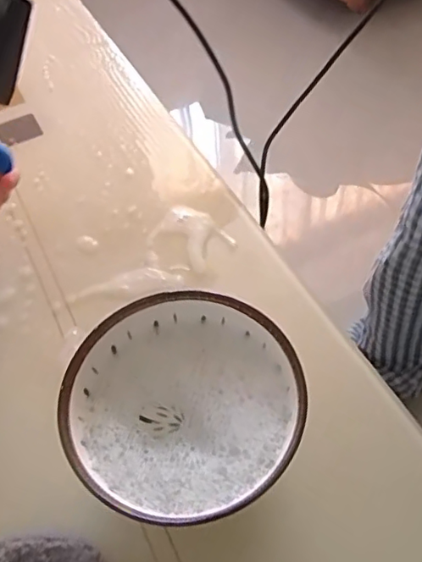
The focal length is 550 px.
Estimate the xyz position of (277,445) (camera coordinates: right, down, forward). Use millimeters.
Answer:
(34, 85, 285)

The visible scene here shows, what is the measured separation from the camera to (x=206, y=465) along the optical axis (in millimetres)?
284

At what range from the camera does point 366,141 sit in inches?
59.10

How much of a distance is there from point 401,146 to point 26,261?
4.150 ft

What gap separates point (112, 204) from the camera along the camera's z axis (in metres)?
0.476

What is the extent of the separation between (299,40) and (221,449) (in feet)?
5.346

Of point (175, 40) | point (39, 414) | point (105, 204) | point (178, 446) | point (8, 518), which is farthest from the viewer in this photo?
point (175, 40)

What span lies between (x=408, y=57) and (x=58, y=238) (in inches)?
50.44

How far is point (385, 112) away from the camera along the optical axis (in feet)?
4.833

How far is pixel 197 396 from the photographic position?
31.1 cm

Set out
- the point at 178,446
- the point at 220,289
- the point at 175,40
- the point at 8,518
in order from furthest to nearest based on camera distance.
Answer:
the point at 175,40 → the point at 220,289 → the point at 8,518 → the point at 178,446

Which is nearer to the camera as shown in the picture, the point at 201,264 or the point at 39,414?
the point at 39,414

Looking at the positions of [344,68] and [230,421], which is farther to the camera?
[344,68]

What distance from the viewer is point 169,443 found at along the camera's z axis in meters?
0.295

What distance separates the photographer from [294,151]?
157.0 centimetres

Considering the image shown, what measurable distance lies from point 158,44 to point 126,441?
127.4cm

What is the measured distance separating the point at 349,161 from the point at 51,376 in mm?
1309

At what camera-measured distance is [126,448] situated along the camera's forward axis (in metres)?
0.294

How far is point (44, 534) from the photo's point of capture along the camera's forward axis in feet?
1.021

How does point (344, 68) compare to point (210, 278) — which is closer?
point (210, 278)

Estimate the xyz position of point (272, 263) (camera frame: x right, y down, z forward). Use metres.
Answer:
(0.047, -0.013, 0.426)

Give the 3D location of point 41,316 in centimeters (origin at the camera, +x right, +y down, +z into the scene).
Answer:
(-12.5, 2.6, 40.4)

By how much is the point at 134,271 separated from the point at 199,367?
13.2cm
